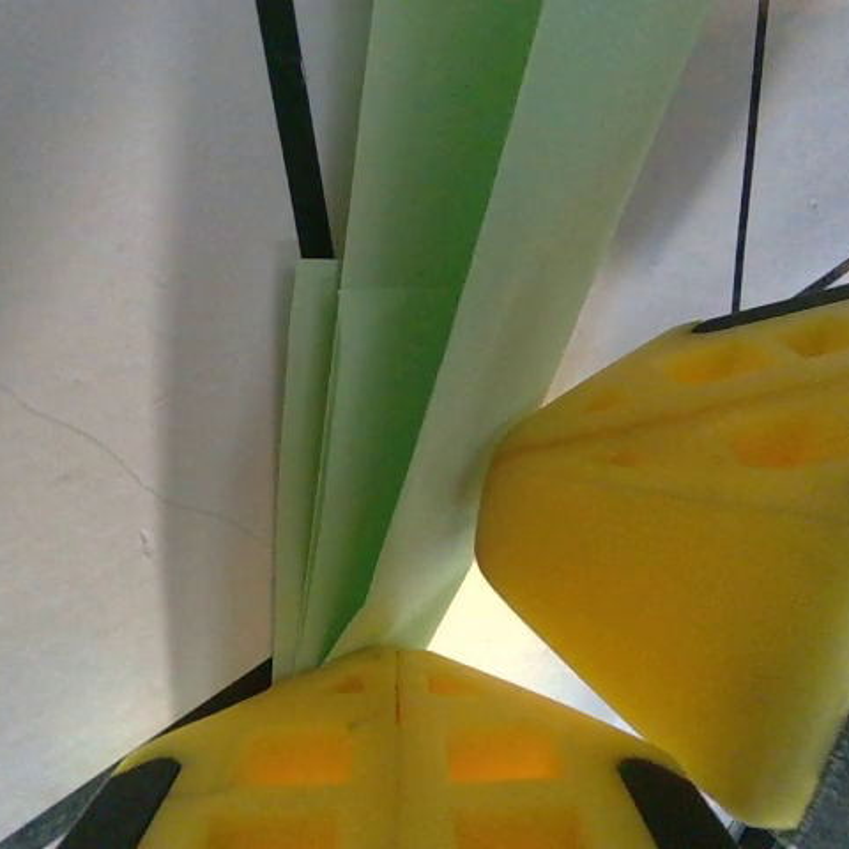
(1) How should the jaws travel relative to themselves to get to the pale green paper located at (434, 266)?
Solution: Right by 5 millimeters / up by 53 millimeters / forward by 12 millimeters
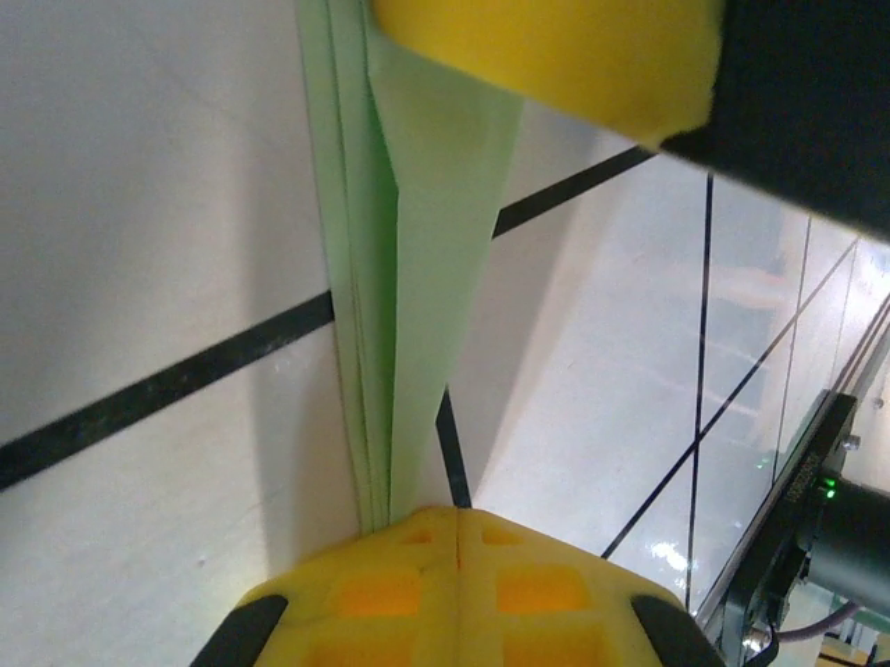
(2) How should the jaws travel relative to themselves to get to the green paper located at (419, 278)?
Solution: Left by 5 millimeters / up by 45 millimeters / forward by 3 millimeters
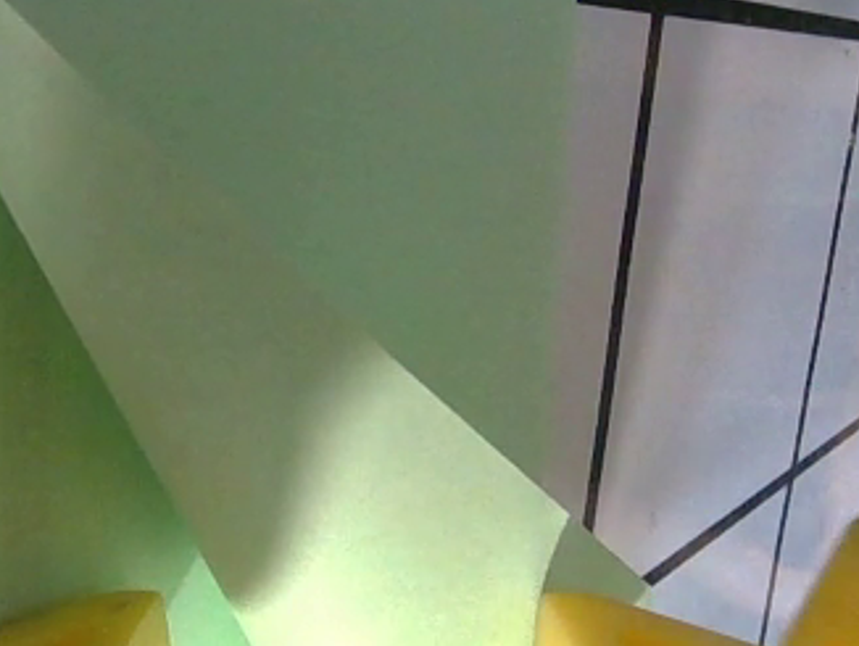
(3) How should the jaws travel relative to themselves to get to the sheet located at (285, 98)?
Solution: Left by 6 millimeters / up by 43 millimeters / forward by 25 millimeters
